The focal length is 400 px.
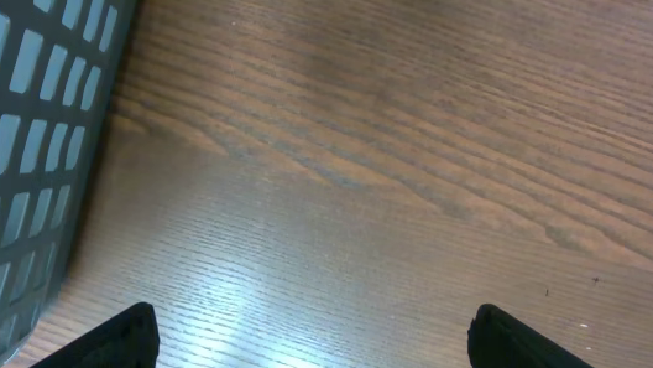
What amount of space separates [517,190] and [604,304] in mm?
110

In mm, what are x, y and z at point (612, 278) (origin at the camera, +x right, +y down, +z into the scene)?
(215, 71, 307)

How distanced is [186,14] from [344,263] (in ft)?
0.70

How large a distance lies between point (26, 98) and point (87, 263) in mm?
152

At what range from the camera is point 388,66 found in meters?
0.29

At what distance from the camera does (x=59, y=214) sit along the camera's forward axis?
0.25m

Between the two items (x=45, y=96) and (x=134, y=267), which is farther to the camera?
(x=134, y=267)

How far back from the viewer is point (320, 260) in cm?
29.4

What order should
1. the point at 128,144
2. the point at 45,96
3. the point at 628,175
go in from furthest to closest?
the point at 628,175, the point at 128,144, the point at 45,96

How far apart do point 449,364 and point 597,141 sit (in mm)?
199

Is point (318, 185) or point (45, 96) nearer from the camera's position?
point (45, 96)

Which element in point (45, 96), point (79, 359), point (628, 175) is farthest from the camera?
point (628, 175)

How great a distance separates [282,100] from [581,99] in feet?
0.72

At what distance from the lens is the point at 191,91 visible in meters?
0.28

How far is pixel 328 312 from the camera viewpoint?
0.971 ft

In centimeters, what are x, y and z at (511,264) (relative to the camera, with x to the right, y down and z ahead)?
(13.7, 6.0, 30.3)

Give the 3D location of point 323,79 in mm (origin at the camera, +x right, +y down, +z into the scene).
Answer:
(-3, -75, 290)

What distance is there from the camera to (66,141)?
22.8 centimetres

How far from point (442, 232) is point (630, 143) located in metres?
0.16

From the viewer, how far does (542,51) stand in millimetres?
299

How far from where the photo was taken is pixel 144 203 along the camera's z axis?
0.938 ft

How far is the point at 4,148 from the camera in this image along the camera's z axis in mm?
168

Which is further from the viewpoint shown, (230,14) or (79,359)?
(230,14)
